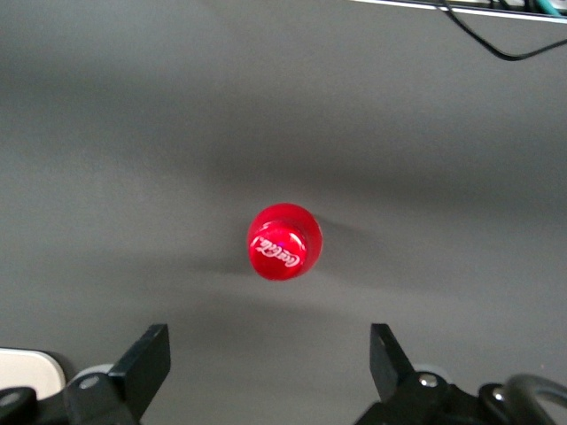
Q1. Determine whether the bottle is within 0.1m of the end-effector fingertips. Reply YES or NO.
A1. YES

